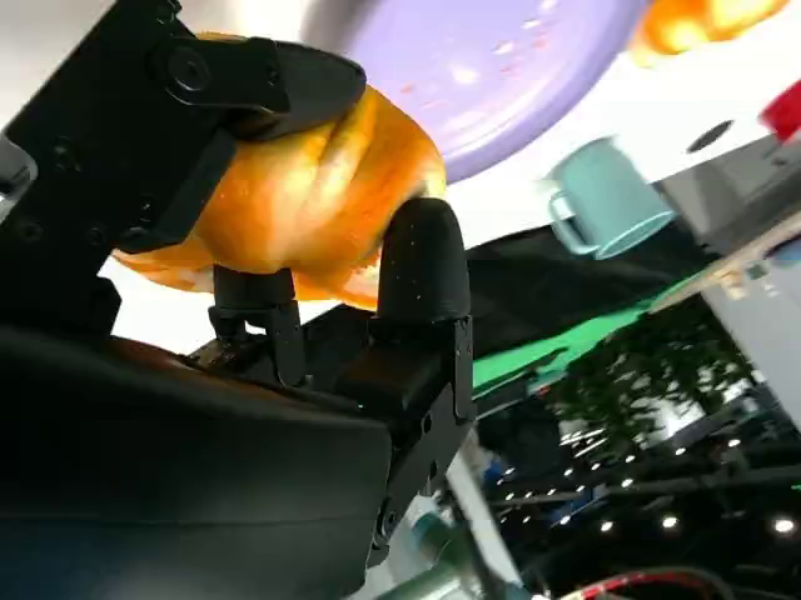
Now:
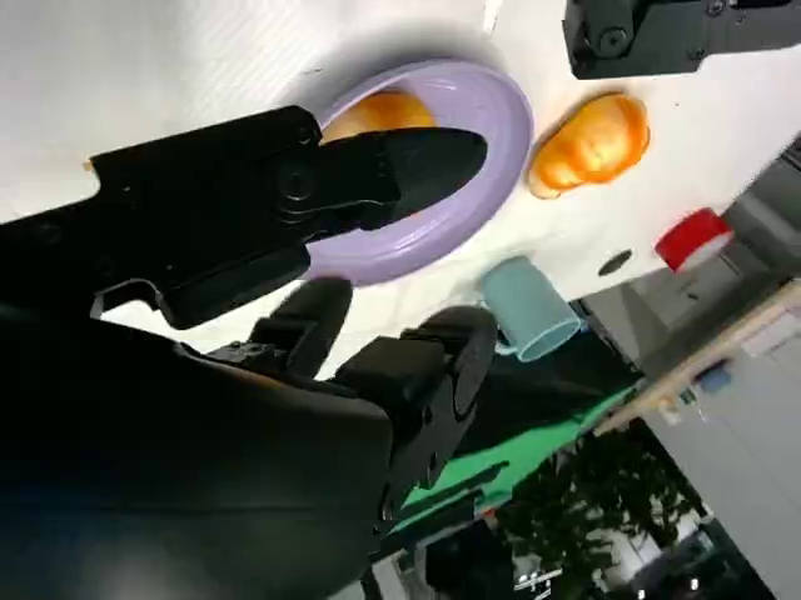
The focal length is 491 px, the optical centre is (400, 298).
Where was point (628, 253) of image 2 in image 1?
[728, 124]
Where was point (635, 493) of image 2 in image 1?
[684, 364]
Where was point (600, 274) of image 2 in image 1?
[689, 151]
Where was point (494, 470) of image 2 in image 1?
[553, 355]
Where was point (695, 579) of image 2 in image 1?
[734, 439]
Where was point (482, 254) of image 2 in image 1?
[563, 140]
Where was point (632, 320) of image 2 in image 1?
[703, 191]
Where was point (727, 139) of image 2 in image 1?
out of view
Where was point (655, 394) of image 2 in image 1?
[720, 269]
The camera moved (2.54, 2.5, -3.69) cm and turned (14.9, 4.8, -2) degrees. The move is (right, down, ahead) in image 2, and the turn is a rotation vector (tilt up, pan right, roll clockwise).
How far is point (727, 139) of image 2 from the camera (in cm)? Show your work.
In image 1: out of view, so can't triangulate
Depth by eye ≈ 52.3 cm
